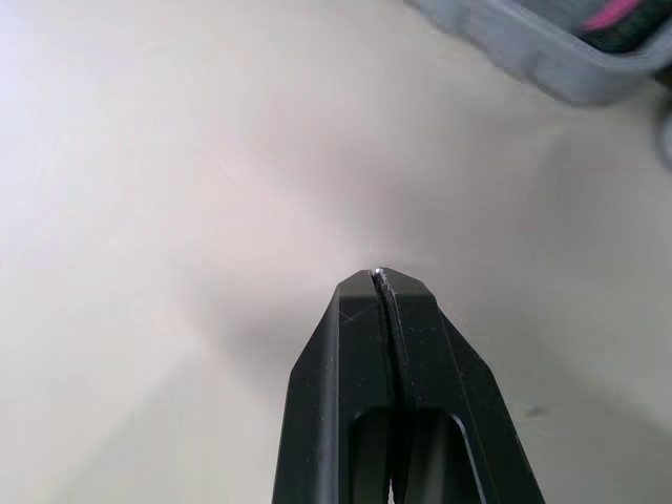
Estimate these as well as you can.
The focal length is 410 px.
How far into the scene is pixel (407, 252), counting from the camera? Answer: Approx. 107 mm.
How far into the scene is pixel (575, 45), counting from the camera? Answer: Approx. 102 mm.
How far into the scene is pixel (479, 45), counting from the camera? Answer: Approx. 122 mm.
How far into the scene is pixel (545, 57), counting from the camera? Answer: Approx. 109 mm.
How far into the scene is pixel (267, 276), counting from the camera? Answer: Approx. 107 mm.
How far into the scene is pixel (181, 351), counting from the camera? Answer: Approx. 102 mm.
